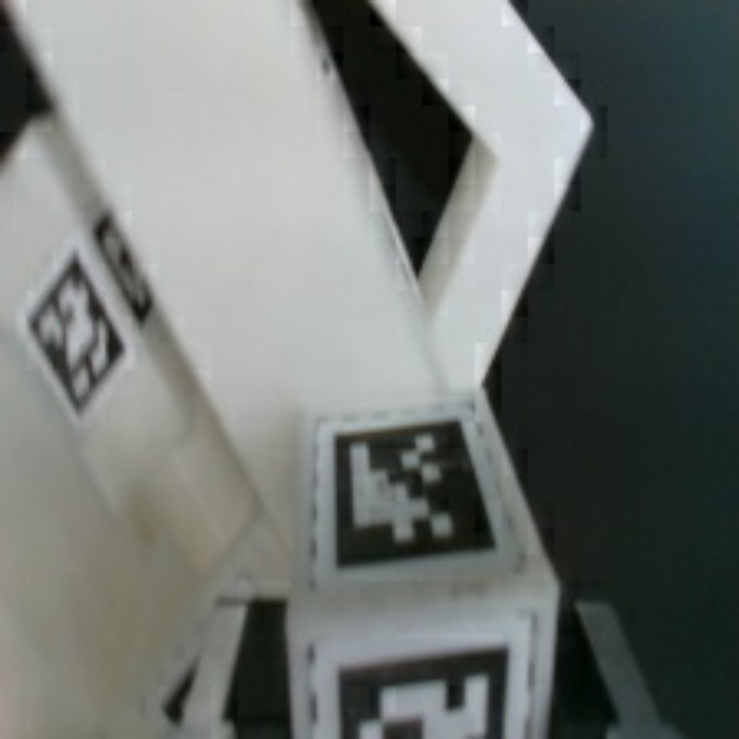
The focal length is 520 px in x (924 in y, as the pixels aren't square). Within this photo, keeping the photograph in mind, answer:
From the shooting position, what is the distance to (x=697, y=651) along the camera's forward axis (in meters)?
0.232

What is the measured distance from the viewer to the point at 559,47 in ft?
0.578

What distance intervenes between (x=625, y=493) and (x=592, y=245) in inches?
2.44

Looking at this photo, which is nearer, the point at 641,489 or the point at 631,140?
the point at 631,140

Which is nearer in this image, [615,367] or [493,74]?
[493,74]

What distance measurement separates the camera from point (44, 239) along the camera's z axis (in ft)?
0.488

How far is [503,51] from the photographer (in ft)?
0.473

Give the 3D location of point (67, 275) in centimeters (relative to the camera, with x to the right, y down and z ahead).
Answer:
(-8.9, -1.4, 15.2)

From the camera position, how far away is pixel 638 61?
0.590 feet

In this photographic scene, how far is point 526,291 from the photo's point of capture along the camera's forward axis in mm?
192

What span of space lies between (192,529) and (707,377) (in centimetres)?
19.7

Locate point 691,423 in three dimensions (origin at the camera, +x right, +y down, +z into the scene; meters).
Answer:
(0.127, 0.014, 0.209)

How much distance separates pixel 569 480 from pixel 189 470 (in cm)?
14.4

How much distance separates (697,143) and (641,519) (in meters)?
0.086

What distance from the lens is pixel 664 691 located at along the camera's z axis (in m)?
0.235

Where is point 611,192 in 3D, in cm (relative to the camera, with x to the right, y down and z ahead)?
(8.5, -3.4, 18.8)

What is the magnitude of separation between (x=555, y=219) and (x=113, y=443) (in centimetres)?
15.5

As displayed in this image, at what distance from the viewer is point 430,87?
17.4 cm

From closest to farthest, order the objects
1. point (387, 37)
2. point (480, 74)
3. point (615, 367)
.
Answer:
point (480, 74) → point (387, 37) → point (615, 367)

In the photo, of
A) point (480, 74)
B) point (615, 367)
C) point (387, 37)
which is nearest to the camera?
point (480, 74)

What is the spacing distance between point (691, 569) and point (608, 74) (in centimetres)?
12.6

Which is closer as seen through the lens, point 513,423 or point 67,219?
point 67,219

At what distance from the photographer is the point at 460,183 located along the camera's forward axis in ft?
0.577
